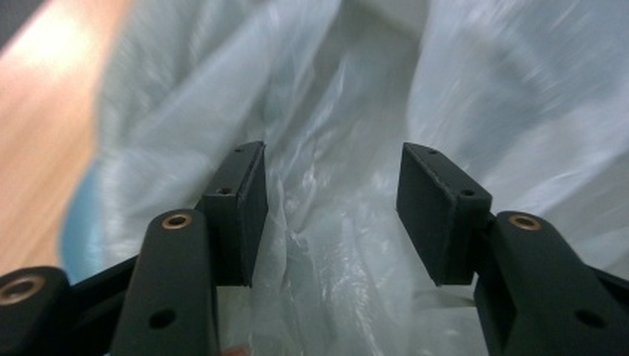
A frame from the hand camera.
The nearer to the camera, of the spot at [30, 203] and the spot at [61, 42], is the spot at [30, 203].
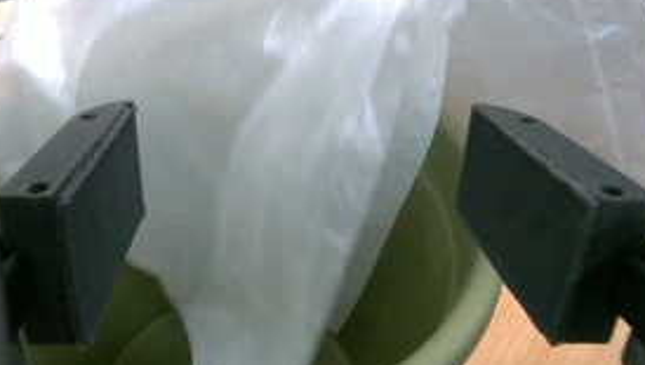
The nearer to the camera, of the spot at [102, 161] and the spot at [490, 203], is the spot at [102, 161].
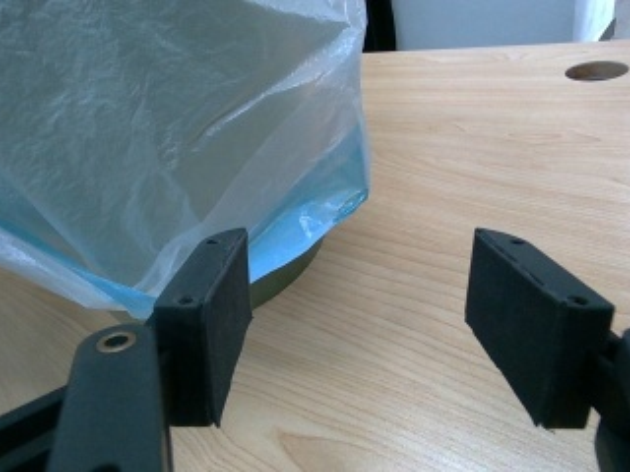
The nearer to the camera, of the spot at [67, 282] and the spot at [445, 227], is the spot at [67, 282].
